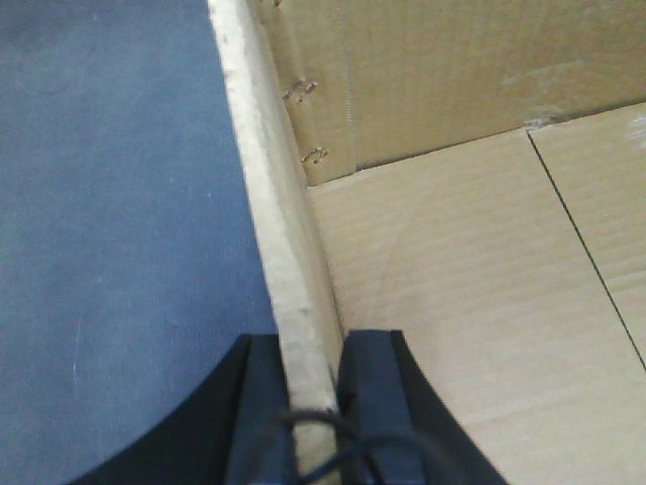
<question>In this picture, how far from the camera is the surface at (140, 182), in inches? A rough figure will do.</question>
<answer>approximately 21 in</answer>
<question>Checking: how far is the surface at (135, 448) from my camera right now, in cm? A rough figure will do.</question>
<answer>approximately 7 cm</answer>
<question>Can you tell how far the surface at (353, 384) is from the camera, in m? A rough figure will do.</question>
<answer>approximately 0.09 m</answer>
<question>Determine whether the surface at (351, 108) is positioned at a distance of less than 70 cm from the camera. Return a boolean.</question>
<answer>true</answer>
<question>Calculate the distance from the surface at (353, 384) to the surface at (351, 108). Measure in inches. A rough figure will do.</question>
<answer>approximately 8 in</answer>
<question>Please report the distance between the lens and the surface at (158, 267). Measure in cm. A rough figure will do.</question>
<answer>approximately 48 cm</answer>
